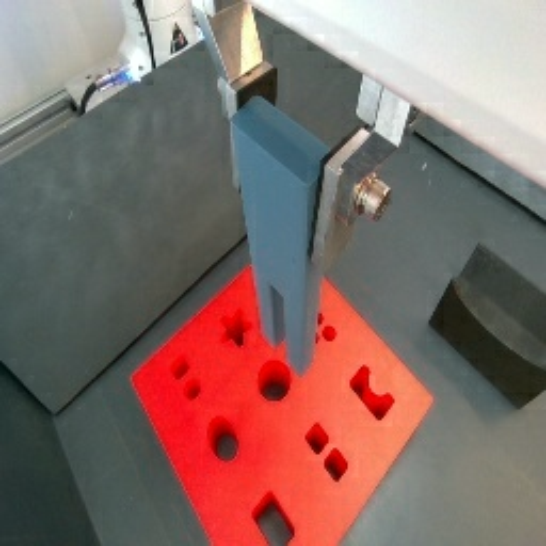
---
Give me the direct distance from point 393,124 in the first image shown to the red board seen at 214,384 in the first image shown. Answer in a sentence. Taking depth into account, point 393,124 in the first image shown and the red board seen at 214,384 in the first image shown are 297 mm apart.
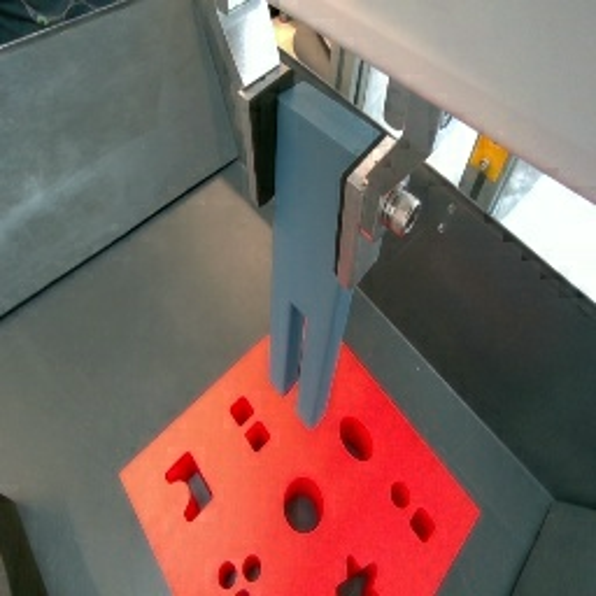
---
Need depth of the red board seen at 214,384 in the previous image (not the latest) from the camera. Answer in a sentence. The distance between the lens and the red board seen at 214,384 in the previous image (not the latest) is 355 mm.
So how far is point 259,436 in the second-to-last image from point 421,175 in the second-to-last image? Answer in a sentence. The distance of point 259,436 in the second-to-last image from point 421,175 in the second-to-last image is about 418 mm.
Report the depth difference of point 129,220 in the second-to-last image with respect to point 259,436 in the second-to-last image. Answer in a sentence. How much farther point 129,220 in the second-to-last image is than point 259,436 in the second-to-last image from the camera: 89 mm.
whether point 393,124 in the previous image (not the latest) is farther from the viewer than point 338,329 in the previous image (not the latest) no
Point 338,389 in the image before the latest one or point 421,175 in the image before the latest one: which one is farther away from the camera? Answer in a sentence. Of the two, point 338,389 in the image before the latest one and point 421,175 in the image before the latest one, the farther is point 421,175 in the image before the latest one.
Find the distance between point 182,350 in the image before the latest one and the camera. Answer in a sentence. In camera coordinates, point 182,350 in the image before the latest one has a depth of 374 mm.
